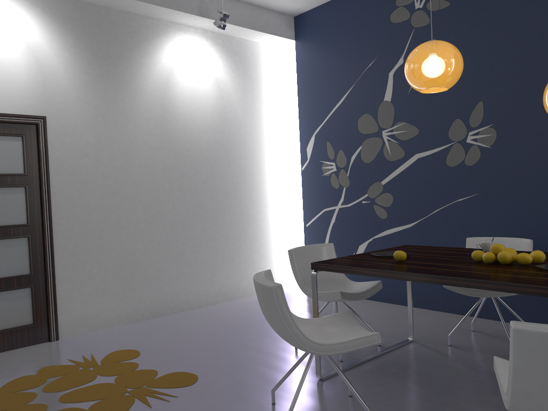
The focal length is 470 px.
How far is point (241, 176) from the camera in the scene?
582 cm

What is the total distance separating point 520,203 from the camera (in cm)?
412

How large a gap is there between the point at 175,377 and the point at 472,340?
2342mm

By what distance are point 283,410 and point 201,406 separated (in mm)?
499

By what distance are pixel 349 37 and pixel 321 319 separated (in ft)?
12.1

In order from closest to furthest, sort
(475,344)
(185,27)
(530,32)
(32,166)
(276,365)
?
(276,365), (475,344), (530,32), (32,166), (185,27)

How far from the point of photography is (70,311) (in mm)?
4452

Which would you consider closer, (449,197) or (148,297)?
(449,197)

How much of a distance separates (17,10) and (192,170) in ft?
7.29

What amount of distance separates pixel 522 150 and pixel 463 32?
124 cm

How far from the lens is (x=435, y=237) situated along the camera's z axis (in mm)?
4736

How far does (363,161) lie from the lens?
5.35 metres

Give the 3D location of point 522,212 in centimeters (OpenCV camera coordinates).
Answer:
(215, 6, 411)

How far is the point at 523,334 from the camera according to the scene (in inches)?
57.1

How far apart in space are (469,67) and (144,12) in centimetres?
328

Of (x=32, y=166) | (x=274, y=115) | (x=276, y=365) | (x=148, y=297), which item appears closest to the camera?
(x=276, y=365)

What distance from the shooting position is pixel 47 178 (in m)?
4.33

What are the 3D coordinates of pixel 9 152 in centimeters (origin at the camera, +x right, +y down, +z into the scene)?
(-233, -47, 417)

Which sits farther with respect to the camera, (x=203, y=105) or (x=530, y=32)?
(x=203, y=105)

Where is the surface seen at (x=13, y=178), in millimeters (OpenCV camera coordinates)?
(-2289, -238, 4173)

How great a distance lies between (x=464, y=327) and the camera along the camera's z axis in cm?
416

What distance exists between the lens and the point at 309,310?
16.6 feet

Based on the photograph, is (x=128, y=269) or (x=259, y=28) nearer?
(x=128, y=269)
